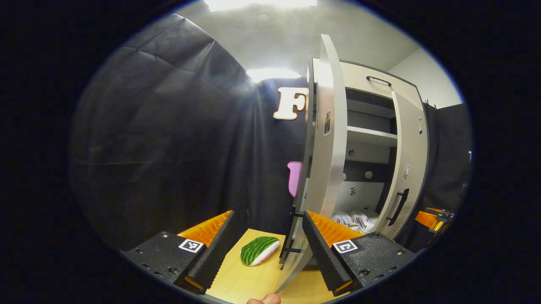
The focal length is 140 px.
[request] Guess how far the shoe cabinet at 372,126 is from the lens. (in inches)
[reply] 21.3 inches
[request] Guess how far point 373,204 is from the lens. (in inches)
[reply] 21.8 inches
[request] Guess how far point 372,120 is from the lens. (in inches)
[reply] 21.2 inches
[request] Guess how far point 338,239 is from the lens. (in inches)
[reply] 3.0 inches
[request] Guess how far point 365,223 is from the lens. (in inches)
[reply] 14.3 inches
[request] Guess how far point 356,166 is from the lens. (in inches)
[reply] 22.5 inches
